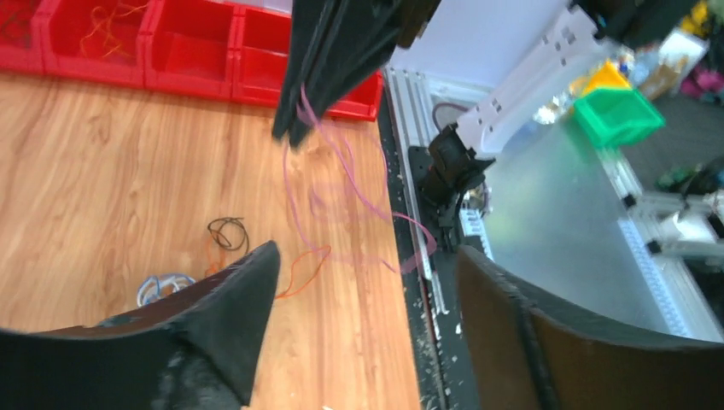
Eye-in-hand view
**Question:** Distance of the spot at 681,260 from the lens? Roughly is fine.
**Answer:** Around 29 inches.

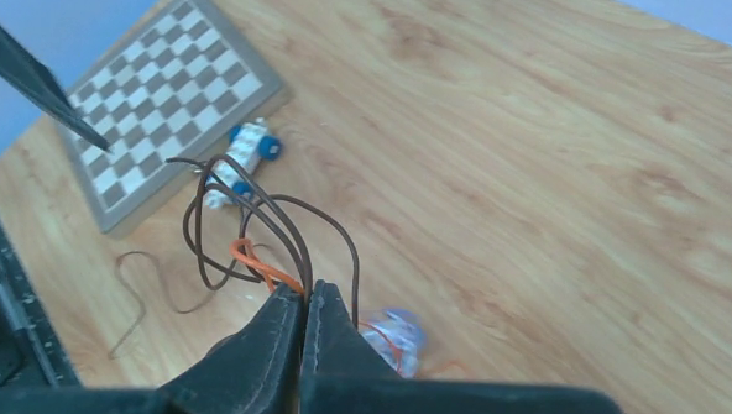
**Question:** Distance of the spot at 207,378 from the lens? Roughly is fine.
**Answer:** Around 3 inches.

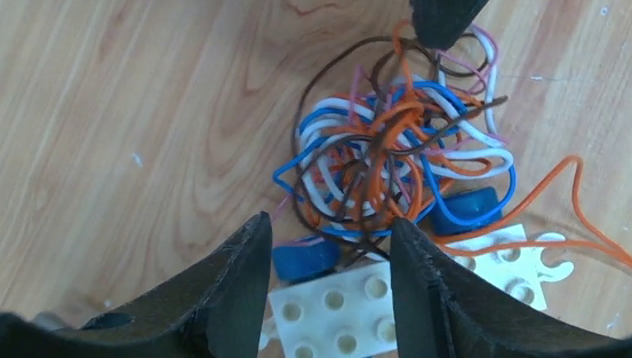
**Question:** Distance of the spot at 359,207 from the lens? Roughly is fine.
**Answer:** Around 8 inches.

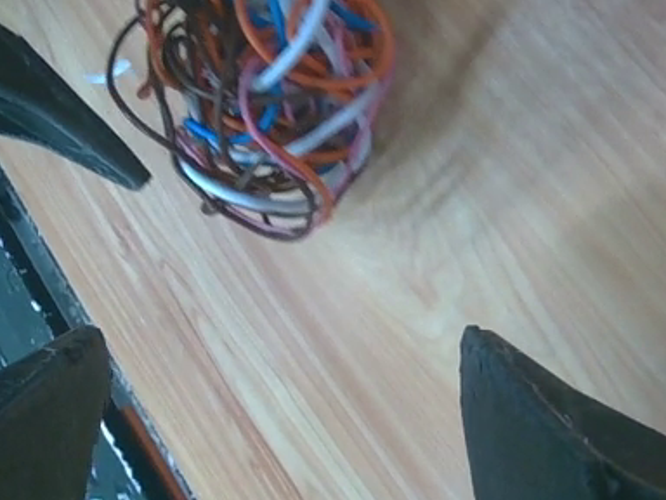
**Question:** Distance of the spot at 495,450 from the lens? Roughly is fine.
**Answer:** Around 5 inches.

